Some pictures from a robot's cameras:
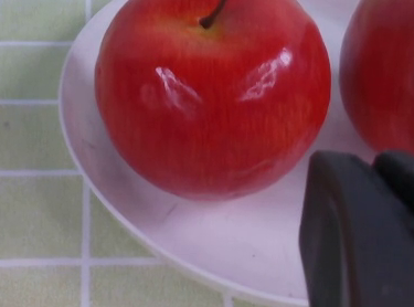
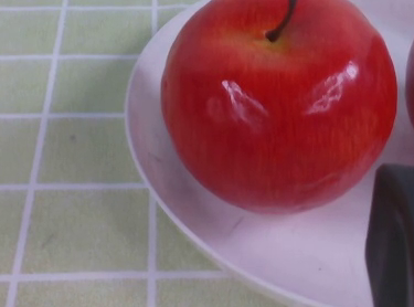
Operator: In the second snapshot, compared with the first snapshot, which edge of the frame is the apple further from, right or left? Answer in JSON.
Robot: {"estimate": "left"}
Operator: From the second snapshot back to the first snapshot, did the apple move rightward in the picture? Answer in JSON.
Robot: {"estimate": "no"}
